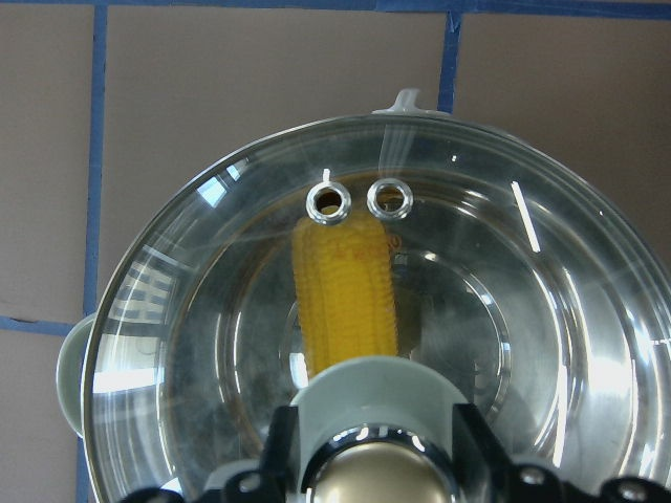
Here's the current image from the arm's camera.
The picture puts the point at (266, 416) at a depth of 0.279 m.
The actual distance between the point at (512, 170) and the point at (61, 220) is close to 0.314 m.
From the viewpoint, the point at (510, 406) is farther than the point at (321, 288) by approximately 0.043 m.
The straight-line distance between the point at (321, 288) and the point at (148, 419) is 0.098 m.
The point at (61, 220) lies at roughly 0.352 m from the camera.
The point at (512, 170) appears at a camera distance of 0.201 m.
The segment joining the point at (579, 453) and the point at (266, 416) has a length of 0.163 m.
